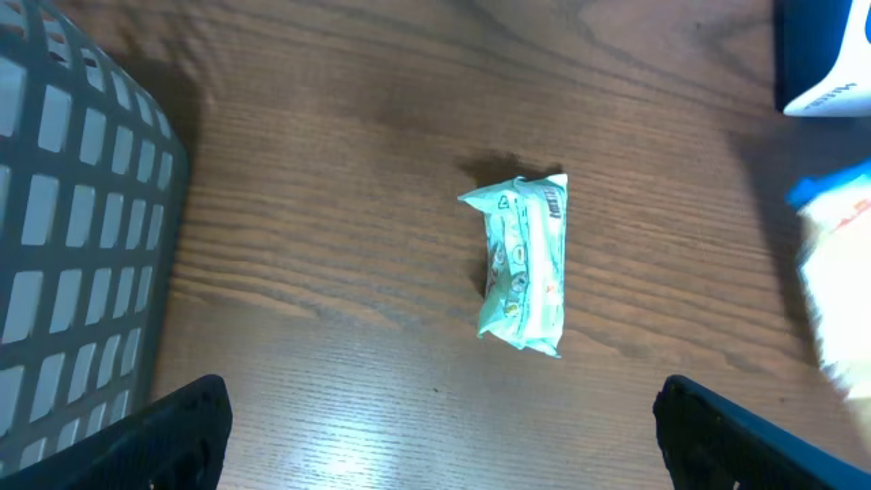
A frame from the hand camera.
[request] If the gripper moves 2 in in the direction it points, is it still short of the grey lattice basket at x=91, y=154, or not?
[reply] Yep
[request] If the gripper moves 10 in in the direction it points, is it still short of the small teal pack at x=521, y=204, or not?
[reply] Nope
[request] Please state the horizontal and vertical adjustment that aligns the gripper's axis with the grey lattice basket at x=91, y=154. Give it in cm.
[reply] In the end effector's frame, pointing the fingers straight at the grey lattice basket at x=91, y=154 calls for a shift of 15.4 cm left and 2.3 cm up.
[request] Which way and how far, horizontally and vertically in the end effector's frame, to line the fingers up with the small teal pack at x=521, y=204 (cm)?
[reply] The alignment correction needed for the small teal pack at x=521, y=204 in gripper coordinates is 5.3 cm right and 2.8 cm down.
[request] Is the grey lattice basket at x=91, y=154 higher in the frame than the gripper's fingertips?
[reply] Yep.
